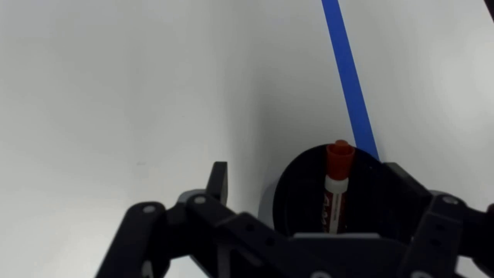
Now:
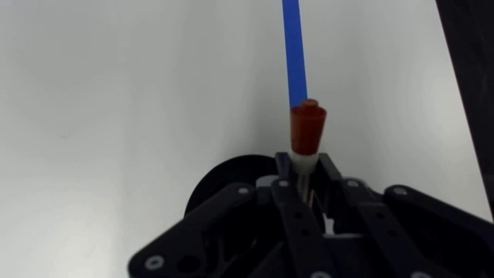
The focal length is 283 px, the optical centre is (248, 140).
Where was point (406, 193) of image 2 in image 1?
on the gripper
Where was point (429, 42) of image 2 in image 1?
[476, 23]
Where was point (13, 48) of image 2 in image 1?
[82, 84]
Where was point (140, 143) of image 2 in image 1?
[211, 161]
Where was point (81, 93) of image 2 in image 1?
[149, 119]
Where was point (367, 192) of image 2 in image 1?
on the gripper
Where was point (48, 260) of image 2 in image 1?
out of view
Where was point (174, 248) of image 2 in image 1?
on the gripper
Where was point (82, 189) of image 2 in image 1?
hidden
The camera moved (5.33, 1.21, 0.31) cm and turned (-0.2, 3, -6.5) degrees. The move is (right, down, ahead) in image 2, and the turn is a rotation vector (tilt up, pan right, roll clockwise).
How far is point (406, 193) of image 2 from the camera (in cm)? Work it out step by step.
Match in image 1: it moves with the camera, so can't triangulate
Estimated depth ≈ 11.8 cm
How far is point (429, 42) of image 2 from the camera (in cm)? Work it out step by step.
Match in image 1: (476, 23)
Lens distortion: small
With the camera's turn undone = (476, 23) rotated by (0.2, -3, 6.5) degrees = (464, 51)
Shift in x = 464 - 429 = 35 px
Pixels from centre = 464 - 248 = 216 px
Depth = (focal length × move right - pixels from centre × move ahead) / shift = (283 × 5.33 - 216 × 0.31) / 35 = (1508.39 - 66.96) / 35 = 1441.43 / 35 = 41.2 cm
